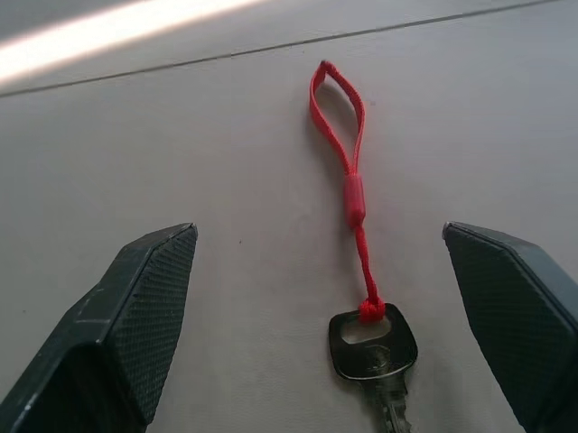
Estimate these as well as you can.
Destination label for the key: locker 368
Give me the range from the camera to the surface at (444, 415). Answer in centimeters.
~8.8 cm
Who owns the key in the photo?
I can't tell from the photo who owns the key.
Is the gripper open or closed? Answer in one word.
Open
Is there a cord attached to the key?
Yes, there is a cord attached to the key.
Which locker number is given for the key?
The key's label gives locker 368.
